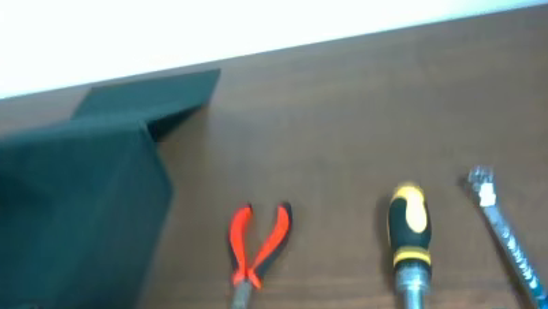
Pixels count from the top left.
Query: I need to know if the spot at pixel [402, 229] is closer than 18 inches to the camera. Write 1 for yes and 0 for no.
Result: 1
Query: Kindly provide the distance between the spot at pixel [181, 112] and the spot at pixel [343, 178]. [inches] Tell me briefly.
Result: It comes to 9.5 inches.
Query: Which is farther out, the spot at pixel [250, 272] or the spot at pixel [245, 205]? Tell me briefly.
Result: The spot at pixel [245, 205] is the more distant one.
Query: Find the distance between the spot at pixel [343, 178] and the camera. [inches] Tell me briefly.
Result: The depth is 15.9 inches.
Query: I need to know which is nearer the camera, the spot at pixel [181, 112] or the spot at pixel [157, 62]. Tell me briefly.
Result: Closer: the spot at pixel [181, 112]
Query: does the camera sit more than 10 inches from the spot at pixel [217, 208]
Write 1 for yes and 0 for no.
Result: 1
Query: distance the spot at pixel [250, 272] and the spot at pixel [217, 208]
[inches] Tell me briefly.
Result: That's roughly 3.6 inches.
